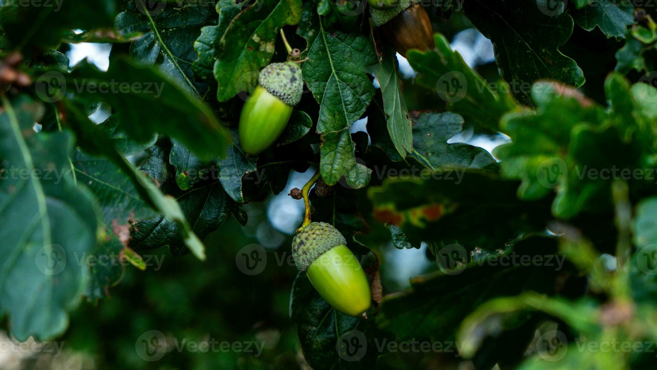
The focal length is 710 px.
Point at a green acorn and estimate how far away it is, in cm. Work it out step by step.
Pixel: (332, 268)
Edge pixels: (303, 227), (363, 312)
Apparent size = √((363 − 303)² + (312 − 227)²) = 104 px
Actual size ≈ 3.0 cm
Depth = focal length × actual size ÷ apparent size = 710 × 3.0 ÷ 104 = 20.5 cm
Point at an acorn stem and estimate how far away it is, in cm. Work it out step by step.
Pixel: (307, 199)
Edge pixels: (302, 228), (317, 169)
Apparent size = √((317 − 302)² + (228 − 169)²) = 61 px
Actual size ≈ 1.9 cm
Depth = focal length × actual size ÷ apparent size = 710 × 1.9 ÷ 61 = 22.1 cm
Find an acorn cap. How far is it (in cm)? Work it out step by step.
Pixel: (314, 243)
Edge pixels: (293, 258), (336, 228)
Apparent size = √((336 − 293)² + (258 − 228)²) = 52 px
Actual size ≈ 1.5 cm
Depth = focal length × actual size ÷ apparent size = 710 × 1.5 ÷ 52 = 20.5 cm
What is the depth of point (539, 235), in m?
0.166
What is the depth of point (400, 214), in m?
0.163
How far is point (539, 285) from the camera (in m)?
0.169
